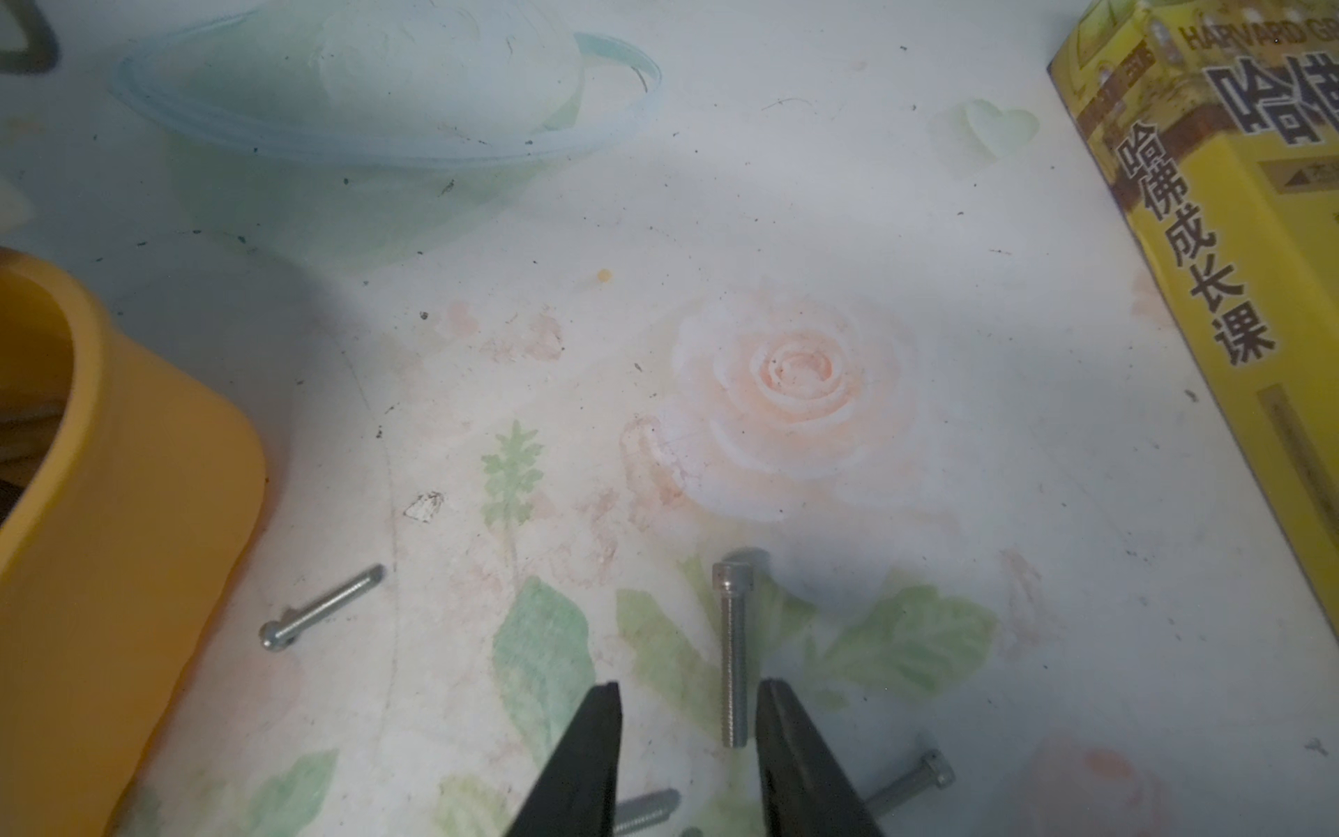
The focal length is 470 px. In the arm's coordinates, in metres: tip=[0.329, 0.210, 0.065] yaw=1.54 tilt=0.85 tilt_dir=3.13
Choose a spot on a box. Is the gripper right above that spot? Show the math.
Box: at (1197, 88)
Going straight down, the gripper lands at: (683, 680)
Gap right in the image ~ 0.193 m
Gap up in the image ~ 0.190 m
Image right, in the arm's axes = (cos(yaw), sin(yaw)) = (cos(1.54), sin(1.54)) = (0.031, 1.000)
Image up, in the arm's axes = (-sin(yaw), cos(yaw)) = (-1.000, 0.031)
Move = gap right * image right + gap up * image up = 0.193 * (0.031, 1.000) + 0.190 * (-1.000, 0.031) = (-0.184, 0.199) m
New position = tip + move = (0.329, 0.210) + (-0.184, 0.199) = (0.145, 0.409) m
Distance to move = sqrt((-0.184)**2 + 0.199**2) = 0.271 m
Lined up (within 0.02 m)? 0.271 >= 0.02, so no
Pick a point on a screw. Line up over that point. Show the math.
Screw: at (281, 632)
Going straight down, the gripper lands at: (683, 680)
Gap right in the image ~ -0.125 m
Gap up in the image ~ 0.012 m
Image right, in the arm's axes = (cos(yaw), sin(yaw)) = (cos(1.54), sin(1.54)) = (0.031, 1.000)
Image up, in the arm's axes = (-sin(yaw), cos(yaw)) = (-1.000, 0.031)
Move = gap right * image right + gap up * image up = -0.125 * (0.031, 1.000) + 0.012 * (-1.000, 0.031) = (-0.016, -0.125) m
New position = tip + move = (0.329, 0.210) + (-0.016, -0.125) = (0.313, 0.085) m
Distance to move = sqrt((-0.016)**2 + (-0.125)**2) = 0.126 m
Already lined up (within 0.02 m)? 0.126 >= 0.02, so no
